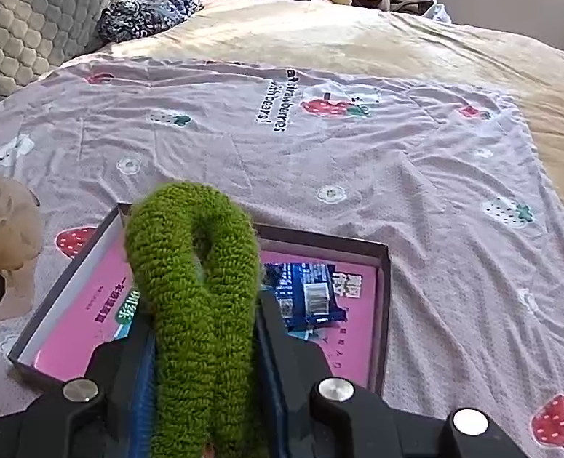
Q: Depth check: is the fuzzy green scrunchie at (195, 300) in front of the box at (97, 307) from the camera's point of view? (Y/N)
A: Y
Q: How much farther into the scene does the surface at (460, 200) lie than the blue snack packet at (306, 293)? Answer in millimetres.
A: 148 millimetres
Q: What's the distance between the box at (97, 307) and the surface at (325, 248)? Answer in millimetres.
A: 240 millimetres
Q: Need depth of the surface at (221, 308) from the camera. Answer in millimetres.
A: 104 millimetres
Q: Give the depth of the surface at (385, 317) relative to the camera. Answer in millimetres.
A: 390 millimetres
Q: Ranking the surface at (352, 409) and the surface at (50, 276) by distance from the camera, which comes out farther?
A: The surface at (50, 276)
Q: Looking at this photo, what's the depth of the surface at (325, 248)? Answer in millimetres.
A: 468 millimetres
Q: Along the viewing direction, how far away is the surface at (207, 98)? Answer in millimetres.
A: 746 millimetres
